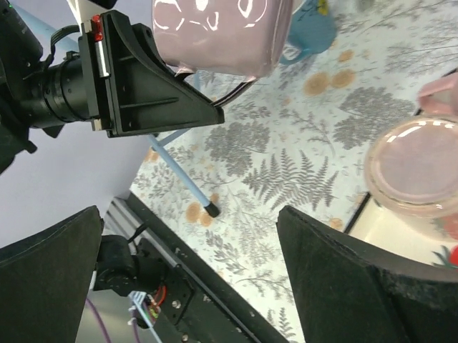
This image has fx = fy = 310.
1. If y grows downward from the top of the photo, does the blue mug located at <313, 31> have a bigger y than the pink faceted mug located at <456, 94>?
no
2. Is the claim 'the pink faceted mug located at <456, 94> is nearer the camera than the blue mug located at <313, 31>' false?
no
3. Suppose the camera were aimed squarely at the pink faceted mug located at <456, 94>. Which way, left or right, should it pan to center the blue mug located at <313, 31>?
left
